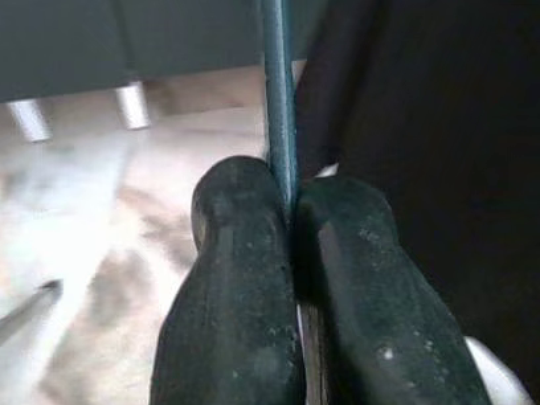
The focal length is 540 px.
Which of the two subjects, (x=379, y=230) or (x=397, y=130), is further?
(x=397, y=130)

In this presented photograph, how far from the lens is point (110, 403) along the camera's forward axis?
757 millimetres

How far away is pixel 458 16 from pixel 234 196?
0.749ft

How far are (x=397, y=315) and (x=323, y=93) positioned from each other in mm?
308

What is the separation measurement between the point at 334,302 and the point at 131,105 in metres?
0.915

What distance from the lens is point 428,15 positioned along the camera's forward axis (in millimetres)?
276

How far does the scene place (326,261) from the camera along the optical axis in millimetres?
70

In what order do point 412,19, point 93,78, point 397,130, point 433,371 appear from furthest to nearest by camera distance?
point 93,78
point 397,130
point 412,19
point 433,371

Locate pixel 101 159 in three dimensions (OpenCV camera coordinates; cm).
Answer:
(-30.5, -7.7, 96.6)

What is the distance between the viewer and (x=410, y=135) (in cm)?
33.5

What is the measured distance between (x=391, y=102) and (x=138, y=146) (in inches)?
28.76

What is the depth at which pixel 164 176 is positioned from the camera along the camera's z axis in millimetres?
953

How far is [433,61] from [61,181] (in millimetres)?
794

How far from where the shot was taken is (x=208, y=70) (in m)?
0.798

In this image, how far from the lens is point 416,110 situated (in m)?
0.320

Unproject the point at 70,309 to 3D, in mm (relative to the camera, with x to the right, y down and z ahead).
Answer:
(-304, 163, 825)

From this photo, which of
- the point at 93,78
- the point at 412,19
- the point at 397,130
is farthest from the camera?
the point at 93,78

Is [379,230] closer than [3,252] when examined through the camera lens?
Yes

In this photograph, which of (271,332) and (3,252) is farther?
(3,252)

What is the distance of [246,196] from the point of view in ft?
0.276

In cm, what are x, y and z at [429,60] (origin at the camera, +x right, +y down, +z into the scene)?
(8.7, -7.7, 29.2)

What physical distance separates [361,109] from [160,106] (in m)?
0.750

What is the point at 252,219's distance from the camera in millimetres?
79
